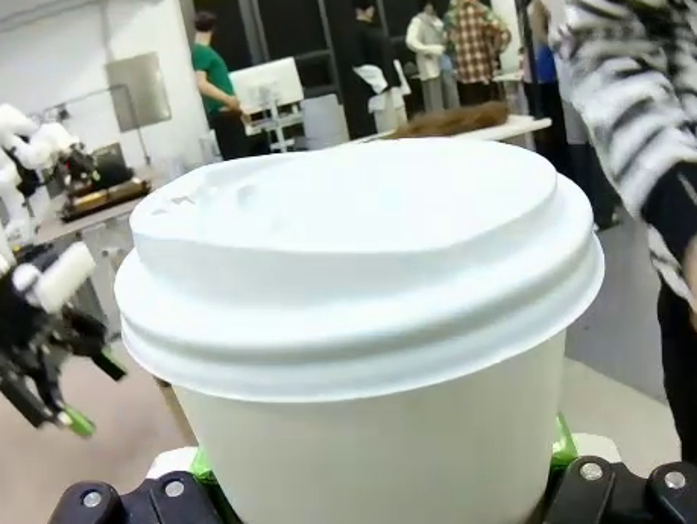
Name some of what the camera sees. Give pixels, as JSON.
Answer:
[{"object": "white domed lid", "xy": [354, 258]}]

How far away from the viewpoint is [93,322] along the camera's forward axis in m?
0.565

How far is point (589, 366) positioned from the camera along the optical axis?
194.0 centimetres

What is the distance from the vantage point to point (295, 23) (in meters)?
6.296

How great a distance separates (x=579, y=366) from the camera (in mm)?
1957

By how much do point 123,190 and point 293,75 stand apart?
3.361 meters

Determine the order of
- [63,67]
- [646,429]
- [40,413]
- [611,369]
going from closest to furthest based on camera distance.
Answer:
[40,413], [646,429], [611,369], [63,67]

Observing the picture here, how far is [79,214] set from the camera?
1.926 metres

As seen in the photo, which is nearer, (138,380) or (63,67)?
(138,380)

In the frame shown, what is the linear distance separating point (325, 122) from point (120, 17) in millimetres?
3166

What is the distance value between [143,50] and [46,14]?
1246mm

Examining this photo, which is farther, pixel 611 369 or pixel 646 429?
pixel 611 369

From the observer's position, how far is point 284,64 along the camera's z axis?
4.982 metres

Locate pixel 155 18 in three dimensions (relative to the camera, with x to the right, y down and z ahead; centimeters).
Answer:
(-220.7, -276.2, 562.8)

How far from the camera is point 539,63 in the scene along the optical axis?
2.866m

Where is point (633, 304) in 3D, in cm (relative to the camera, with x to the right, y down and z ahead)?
(127.4, 19.3, 224.3)

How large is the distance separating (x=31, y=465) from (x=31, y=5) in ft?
18.702

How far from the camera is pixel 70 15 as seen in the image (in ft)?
17.062
